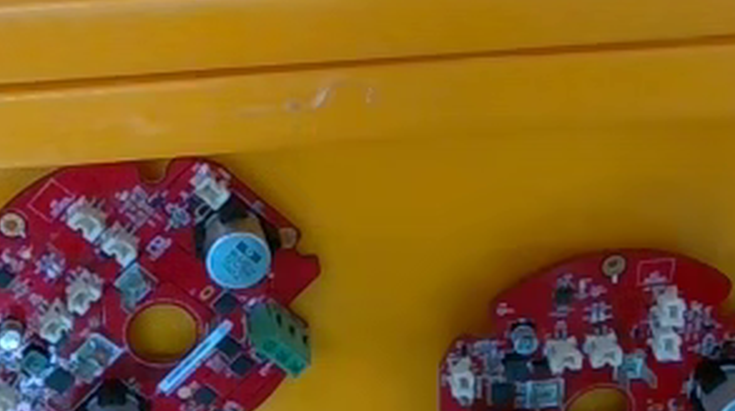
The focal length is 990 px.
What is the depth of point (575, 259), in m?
0.262
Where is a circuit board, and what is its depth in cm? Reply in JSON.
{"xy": [53, 294], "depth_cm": 25.7}
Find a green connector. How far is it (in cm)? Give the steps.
Position in the image: (277, 334)
Edges: (250, 321), (309, 353)
Size in the image = √((309 - 250)² + (353 - 321)²) = 67 px
Real size ≈ 1.9 cm
Distance = focal length × real size / size in the image = 990 × 1.9 / 67 = 28.1 cm
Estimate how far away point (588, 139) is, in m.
0.259
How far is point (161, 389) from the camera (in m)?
0.272
